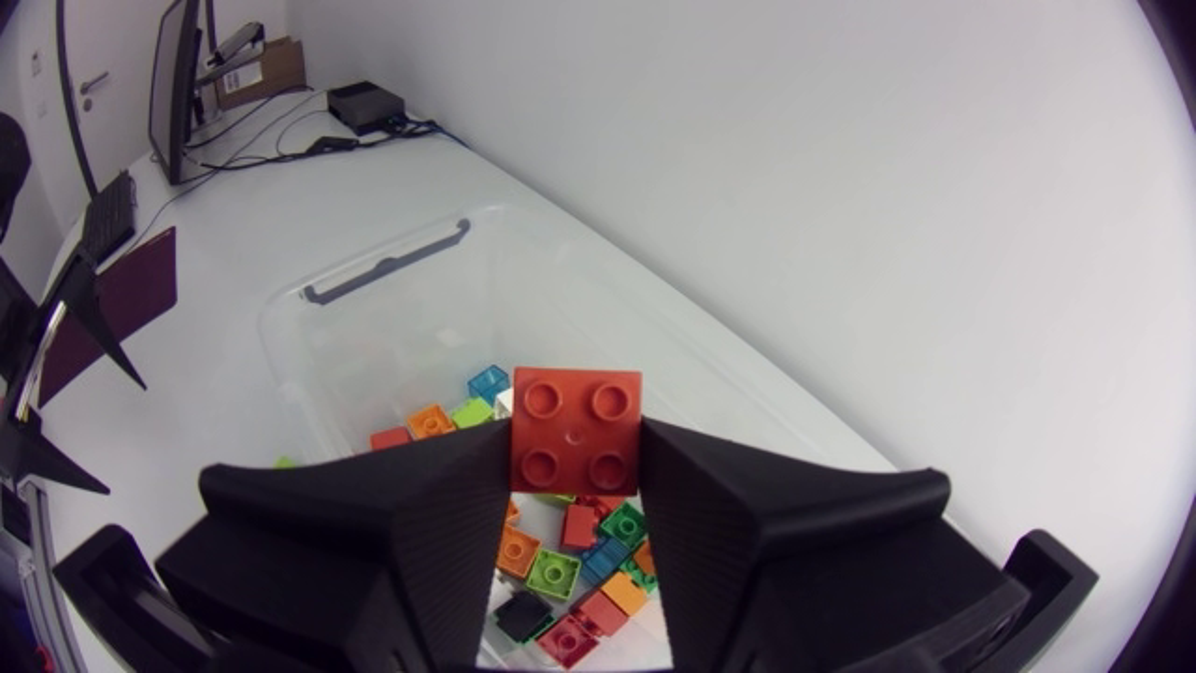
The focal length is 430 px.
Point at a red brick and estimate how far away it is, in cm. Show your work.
Position in the image: (574, 429)
Edge pixels: (573, 494), (578, 370)
Apparent size = √((578 − 573)² + (494 − 370)²) = 124 px
Actual size ≈ 2.9 cm
Depth = focal length × actual size / apparent size = 430 × 2.9 / 124 = 10.1 cm
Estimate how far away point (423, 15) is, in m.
0.656
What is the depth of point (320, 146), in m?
0.681
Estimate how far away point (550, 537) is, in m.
0.296
